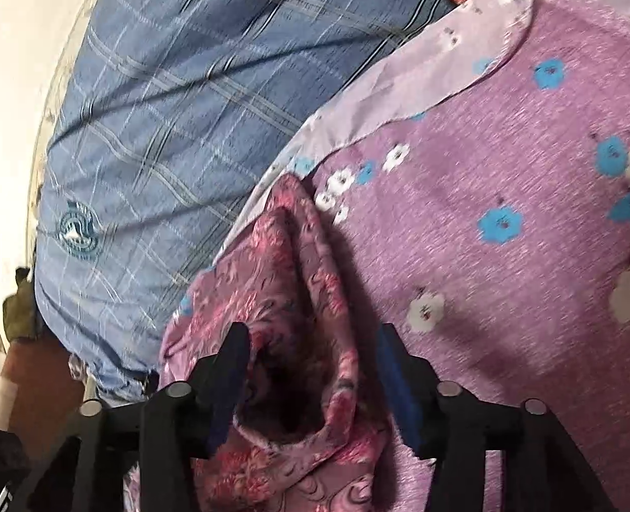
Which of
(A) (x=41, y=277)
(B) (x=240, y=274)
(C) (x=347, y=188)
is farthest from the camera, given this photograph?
(A) (x=41, y=277)

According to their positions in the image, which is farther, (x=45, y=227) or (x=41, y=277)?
(x=41, y=277)

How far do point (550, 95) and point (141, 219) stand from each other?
0.486 m

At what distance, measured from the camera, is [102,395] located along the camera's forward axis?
66.5cm

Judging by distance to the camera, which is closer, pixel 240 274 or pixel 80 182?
pixel 240 274

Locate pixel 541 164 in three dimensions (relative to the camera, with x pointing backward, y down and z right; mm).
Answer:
(-118, -44, 111)

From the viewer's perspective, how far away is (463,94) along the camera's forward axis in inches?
6.95

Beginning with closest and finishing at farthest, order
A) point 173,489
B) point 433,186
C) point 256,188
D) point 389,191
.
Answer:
point 173,489 < point 433,186 < point 389,191 < point 256,188

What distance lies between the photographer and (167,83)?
0.303 meters

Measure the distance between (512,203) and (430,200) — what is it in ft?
0.177

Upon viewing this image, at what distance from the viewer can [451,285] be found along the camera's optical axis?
0.473ft

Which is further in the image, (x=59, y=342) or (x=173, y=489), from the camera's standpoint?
(x=59, y=342)

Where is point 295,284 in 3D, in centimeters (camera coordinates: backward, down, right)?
(-22.6, 2.1, -1.4)

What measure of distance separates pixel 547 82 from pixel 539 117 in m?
0.026

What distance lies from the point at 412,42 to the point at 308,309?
0.240 meters

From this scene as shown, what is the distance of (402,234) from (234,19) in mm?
295

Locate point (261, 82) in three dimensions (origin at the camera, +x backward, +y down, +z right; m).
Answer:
(-0.303, -0.192, -0.058)

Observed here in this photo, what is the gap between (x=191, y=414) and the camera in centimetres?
7.3

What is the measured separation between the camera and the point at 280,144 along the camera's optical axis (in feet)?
1.112

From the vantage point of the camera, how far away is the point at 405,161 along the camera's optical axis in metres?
0.204

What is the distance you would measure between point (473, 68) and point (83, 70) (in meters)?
0.518

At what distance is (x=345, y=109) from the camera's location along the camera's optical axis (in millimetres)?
265

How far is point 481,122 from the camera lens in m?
0.157
